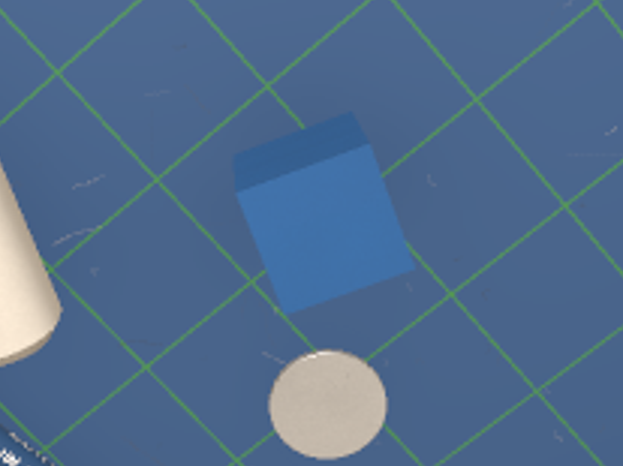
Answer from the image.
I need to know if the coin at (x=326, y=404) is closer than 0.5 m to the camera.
Yes
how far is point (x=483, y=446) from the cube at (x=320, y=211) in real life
Best guess: 0.076 m.
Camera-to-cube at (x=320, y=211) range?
0.200 m from the camera.
